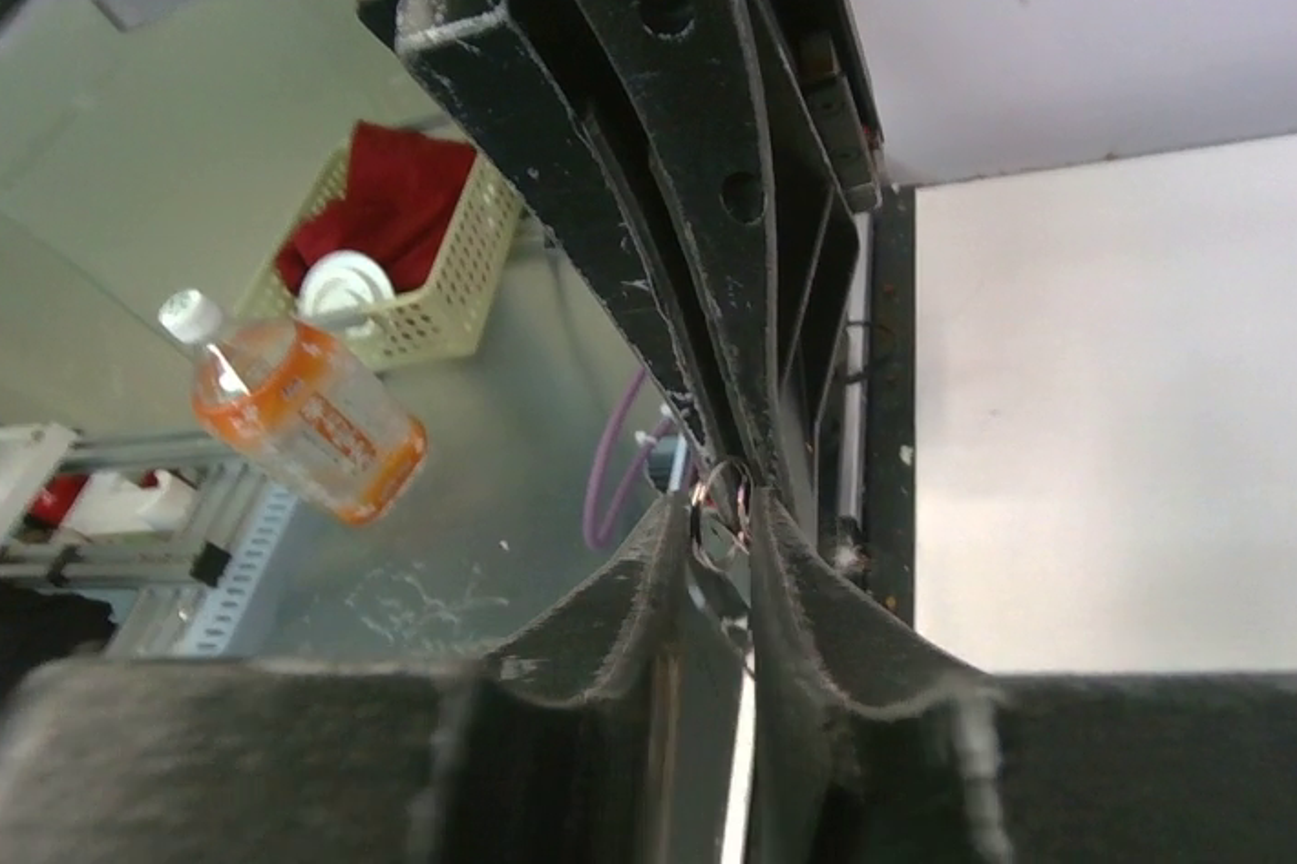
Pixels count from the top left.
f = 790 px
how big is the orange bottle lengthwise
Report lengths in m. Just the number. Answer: 0.198
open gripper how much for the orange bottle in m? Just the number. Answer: 0.096
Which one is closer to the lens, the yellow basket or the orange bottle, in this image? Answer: orange bottle
